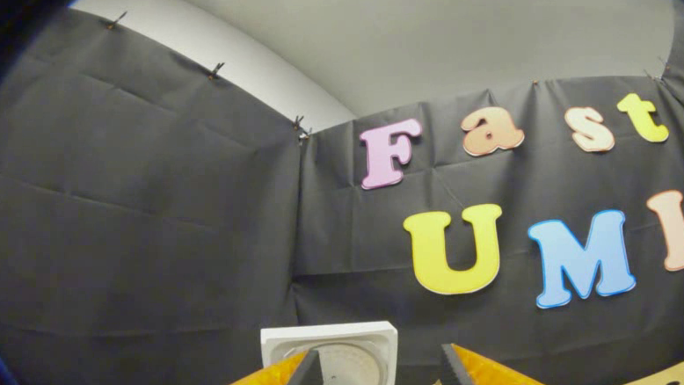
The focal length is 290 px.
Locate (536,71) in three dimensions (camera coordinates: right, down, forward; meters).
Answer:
(1.858, -1.475, 2.070)

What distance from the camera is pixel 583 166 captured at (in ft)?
2.419

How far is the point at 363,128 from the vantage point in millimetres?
1432

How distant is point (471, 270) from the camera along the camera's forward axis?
0.825 metres

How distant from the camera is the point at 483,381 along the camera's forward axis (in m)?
0.084

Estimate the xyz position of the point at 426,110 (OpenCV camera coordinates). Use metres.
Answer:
(0.397, -0.465, 1.272)

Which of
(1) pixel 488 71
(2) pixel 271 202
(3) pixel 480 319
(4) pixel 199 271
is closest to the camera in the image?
(3) pixel 480 319

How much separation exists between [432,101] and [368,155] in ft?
1.470

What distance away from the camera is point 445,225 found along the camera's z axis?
94.9 cm

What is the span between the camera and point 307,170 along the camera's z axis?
4.967 ft

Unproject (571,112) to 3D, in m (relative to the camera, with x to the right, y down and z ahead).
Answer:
(0.930, -0.430, 0.838)

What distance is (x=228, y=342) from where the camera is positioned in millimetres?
834

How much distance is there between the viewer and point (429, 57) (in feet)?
7.766

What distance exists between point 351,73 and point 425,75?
777 mm

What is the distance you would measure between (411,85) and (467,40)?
0.909m

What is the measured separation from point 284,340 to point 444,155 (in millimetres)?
986

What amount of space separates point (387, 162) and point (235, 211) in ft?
2.293

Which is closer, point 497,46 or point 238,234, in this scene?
point 238,234

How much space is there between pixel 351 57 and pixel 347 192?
2.028 meters

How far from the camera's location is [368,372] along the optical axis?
16.84 inches

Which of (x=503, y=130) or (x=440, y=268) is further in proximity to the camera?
(x=503, y=130)

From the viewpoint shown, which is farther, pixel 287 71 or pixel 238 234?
pixel 287 71

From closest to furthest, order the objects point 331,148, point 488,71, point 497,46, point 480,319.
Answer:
1. point 480,319
2. point 331,148
3. point 497,46
4. point 488,71
